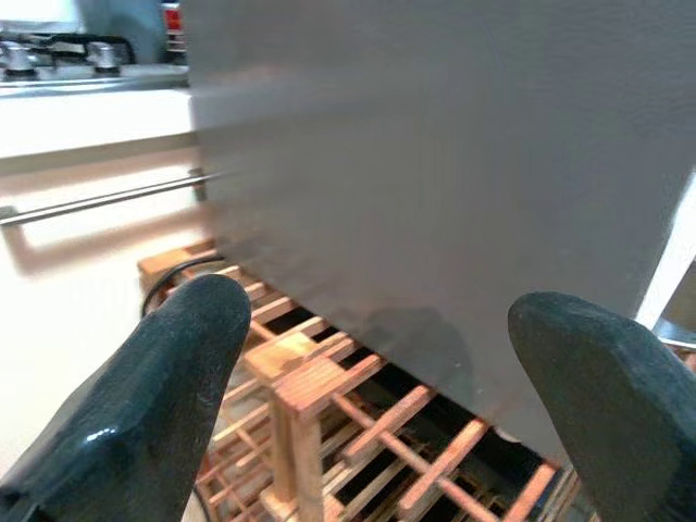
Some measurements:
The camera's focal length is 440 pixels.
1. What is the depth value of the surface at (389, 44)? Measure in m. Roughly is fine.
0.25 meters.
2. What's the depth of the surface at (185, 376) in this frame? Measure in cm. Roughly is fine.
7 centimeters.
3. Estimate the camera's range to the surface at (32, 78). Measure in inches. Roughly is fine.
17 inches.
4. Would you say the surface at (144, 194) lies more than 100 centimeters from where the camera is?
No.
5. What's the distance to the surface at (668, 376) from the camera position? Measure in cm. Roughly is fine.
6 centimeters.
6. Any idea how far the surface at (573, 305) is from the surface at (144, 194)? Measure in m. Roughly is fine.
0.46 meters.
